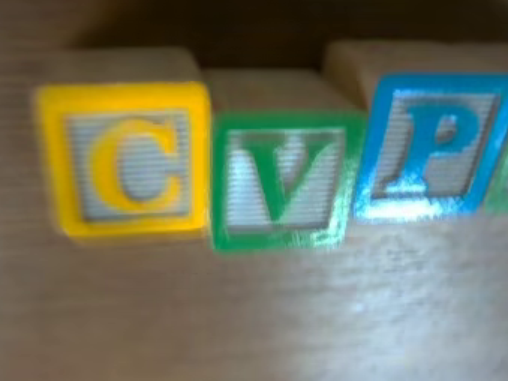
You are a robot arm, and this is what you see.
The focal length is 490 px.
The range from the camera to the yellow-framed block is 0.084 meters.
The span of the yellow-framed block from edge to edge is 0.030 meters.
